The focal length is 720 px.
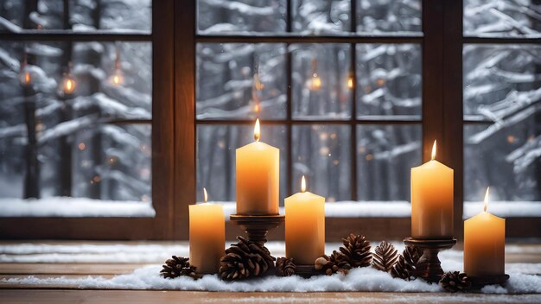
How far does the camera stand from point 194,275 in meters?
1.61

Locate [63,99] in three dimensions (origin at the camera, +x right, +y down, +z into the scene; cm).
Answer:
(-74, -19, 256)

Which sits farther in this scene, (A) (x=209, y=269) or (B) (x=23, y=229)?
(B) (x=23, y=229)

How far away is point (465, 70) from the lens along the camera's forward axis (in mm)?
2586

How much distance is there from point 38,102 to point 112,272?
3.35 feet

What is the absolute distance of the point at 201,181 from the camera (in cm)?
256

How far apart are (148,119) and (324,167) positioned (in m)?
0.65

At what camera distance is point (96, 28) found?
2582mm

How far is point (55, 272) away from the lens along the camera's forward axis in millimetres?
1771

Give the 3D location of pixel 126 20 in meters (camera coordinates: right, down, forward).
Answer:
(-0.52, -0.47, 2.58)

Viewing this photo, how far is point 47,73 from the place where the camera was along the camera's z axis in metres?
2.56

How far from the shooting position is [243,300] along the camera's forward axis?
1.40m

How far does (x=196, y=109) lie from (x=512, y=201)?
118 cm

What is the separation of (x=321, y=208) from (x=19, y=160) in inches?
54.0

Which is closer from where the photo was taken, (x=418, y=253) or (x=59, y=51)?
(x=418, y=253)

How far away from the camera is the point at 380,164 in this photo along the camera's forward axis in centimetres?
258

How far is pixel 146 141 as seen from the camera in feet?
8.41

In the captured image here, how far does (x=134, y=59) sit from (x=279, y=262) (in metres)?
1.23

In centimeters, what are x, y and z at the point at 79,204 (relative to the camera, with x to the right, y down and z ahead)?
(-68, 19, 255)

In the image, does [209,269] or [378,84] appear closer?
[209,269]

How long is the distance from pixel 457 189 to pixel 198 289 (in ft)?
4.31
